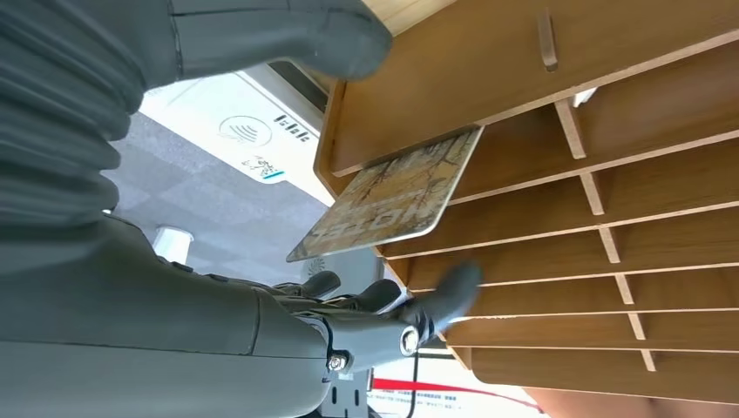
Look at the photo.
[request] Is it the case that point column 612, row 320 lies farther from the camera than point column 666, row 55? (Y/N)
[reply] Y
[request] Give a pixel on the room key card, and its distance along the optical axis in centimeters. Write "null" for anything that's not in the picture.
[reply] column 388, row 196, 11.8 cm
